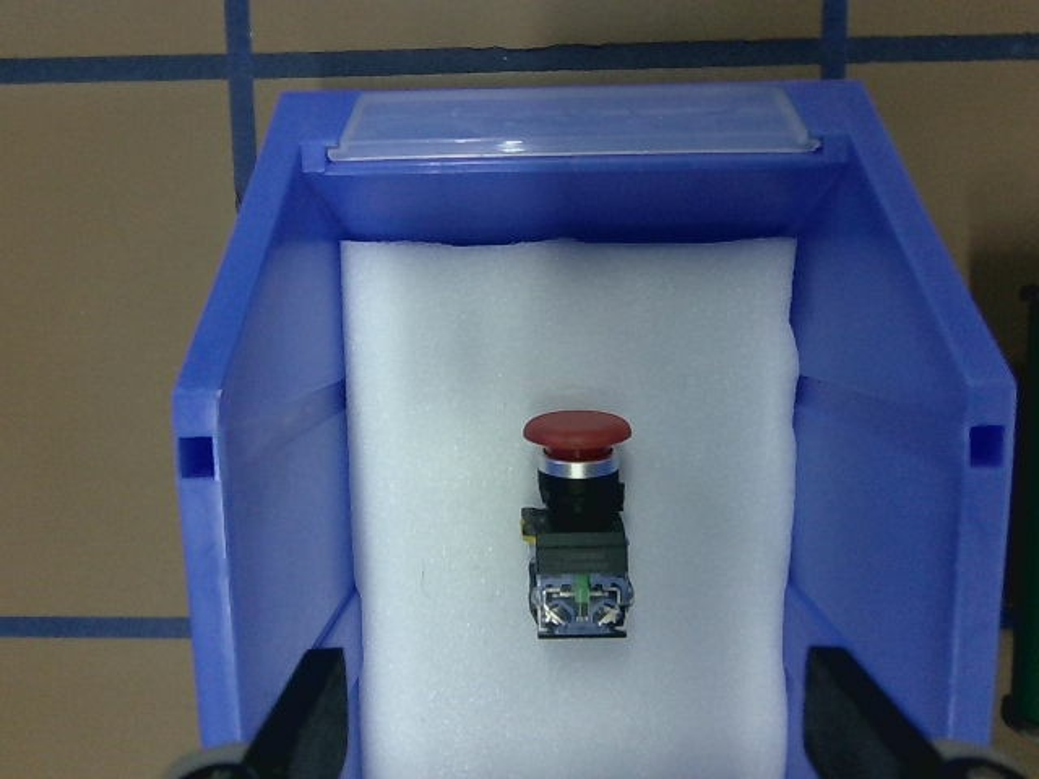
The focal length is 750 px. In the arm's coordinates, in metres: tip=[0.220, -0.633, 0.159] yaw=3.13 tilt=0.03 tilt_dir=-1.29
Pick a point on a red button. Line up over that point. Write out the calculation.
Red button: at (575, 437)
Going straight down, the gripper lands at: (564, 530)
Gap right in the picture ≈ 0.005 m
Gap up in the picture ≈ 0.034 m
Picture right, in the arm's axes = (cos(yaw), sin(yaw)) = (cos(3.13), sin(3.13)) = (-1.000, 0.012)
Picture up, in the arm's axes = (-sin(yaw), cos(yaw)) = (-0.012, -1.000)
Move = gap right × picture right + gap up × picture up = 0.005 × (-1.000, 0.012) + 0.034 × (-0.012, -1.000) = (-0.005, -0.034) m
Target = tip + move = (0.220, -0.633) + (-0.005, -0.034) = (0.215, -0.667) m
Distance to move = √((-0.005)² + (-0.034)²) = 0.034 m
Lined up already (within 0.02 m)? 0.034 ≥ 0.02, so no
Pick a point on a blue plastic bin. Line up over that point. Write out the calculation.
Blue plastic bin: at (903, 414)
Going straight down, the gripper lands at: (564, 530)
Gap right in the picture ≈ 0.091 m
Gap up in the picture ≈ 0.045 m
Picture right, in the arm's axes = (cos(yaw), sin(yaw)) = (cos(3.13), sin(3.13)) = (-1.000, 0.012)
Picture up, in the arm's axes = (-sin(yaw), cos(yaw)) = (-0.012, -1.000)
Move = gap right × picture right + gap up × picture up = 0.091 × (-1.000, 0.012) + 0.045 × (-0.012, -1.000) = (-0.092, -0.044) m
Target = tip + move = (0.220, -0.633) + (-0.092, -0.044) = (0.128, -0.677) m
Distance to move = √((-0.092)² + (-0.044)²) = 0.102 m
Lined up already (within 0.02 m)? 0.102 ≥ 0.02, so no
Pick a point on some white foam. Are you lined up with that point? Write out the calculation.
White foam: at (474, 340)
Going straight down, the gripper lands at: (564, 530)
Gap right in the picture ≈ -0.032 m
Gap up in the picture ≈ 0.067 m
Picture right, in the arm's axes = (cos(yaw), sin(yaw)) = (cos(3.13), sin(3.13)) = (-1.000, 0.012)
Picture up, in the arm's axes = (-sin(yaw), cos(yaw)) = (-0.012, -1.000)
Move = gap right × picture right + gap up × picture up = -0.032 × (-1.000, 0.012) + 0.067 × (-0.012, -1.000) = (0.031, -0.067) m
Target = tip + move = (0.220, -0.633) + (0.031, -0.067) = (0.251, -0.700) m
Distance to move = √(0.031² + (-0.067)²) = 0.074 m
Lined up (within 0.02 m)? 0.074 ≥ 0.02, so no
